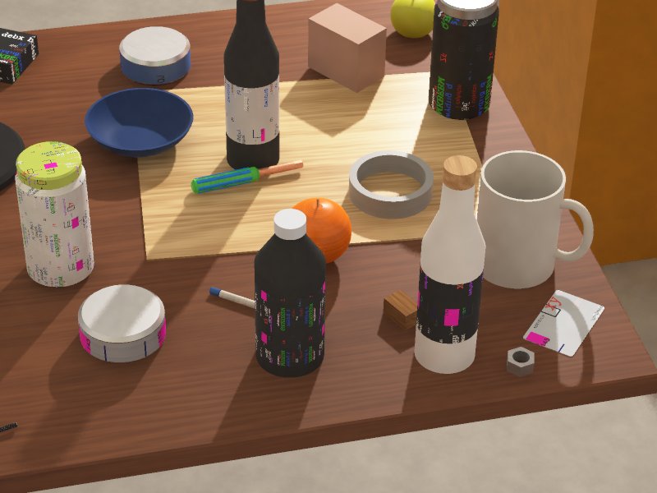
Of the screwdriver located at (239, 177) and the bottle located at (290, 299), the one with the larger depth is the screwdriver.
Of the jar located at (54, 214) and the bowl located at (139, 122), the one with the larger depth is the bowl.
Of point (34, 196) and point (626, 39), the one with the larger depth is point (626, 39).
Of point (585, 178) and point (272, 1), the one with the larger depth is point (272, 1).
